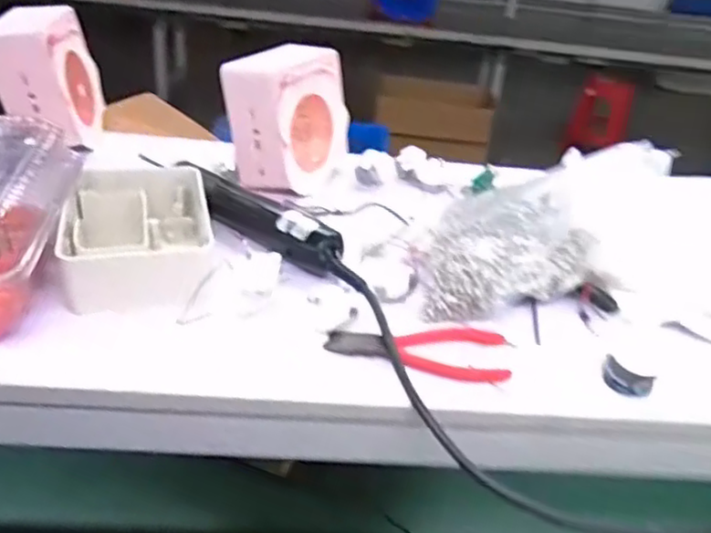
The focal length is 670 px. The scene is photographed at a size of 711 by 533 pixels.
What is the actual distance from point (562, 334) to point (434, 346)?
0.103 m

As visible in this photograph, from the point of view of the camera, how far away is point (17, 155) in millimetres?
474

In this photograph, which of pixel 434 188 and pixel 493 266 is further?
pixel 434 188

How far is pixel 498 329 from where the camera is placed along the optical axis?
1.643ft

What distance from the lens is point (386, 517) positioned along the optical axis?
2.758 ft

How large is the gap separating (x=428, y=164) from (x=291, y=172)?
0.153 m

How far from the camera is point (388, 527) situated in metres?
0.837

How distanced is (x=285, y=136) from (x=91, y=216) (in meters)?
0.182

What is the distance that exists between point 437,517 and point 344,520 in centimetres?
11.8

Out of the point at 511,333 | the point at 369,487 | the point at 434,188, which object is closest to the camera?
the point at 511,333

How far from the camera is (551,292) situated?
0.519 metres

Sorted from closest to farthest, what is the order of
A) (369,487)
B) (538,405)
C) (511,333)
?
(538,405), (511,333), (369,487)

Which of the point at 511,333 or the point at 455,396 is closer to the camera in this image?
the point at 455,396

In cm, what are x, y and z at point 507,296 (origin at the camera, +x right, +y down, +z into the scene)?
(11.4, 2.2, 49.3)

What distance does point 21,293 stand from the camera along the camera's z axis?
0.458 m

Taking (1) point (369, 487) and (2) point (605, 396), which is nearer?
(2) point (605, 396)

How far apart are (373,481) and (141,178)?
0.488 meters

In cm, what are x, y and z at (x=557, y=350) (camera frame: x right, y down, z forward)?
(14.8, 6.2, 48.2)

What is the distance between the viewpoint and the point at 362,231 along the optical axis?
1.998 ft

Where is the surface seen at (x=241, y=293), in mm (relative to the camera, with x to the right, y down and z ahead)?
(-87, 21, 516)

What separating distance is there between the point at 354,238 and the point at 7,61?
354 mm

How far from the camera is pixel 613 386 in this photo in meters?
0.459

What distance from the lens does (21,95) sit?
0.636 m
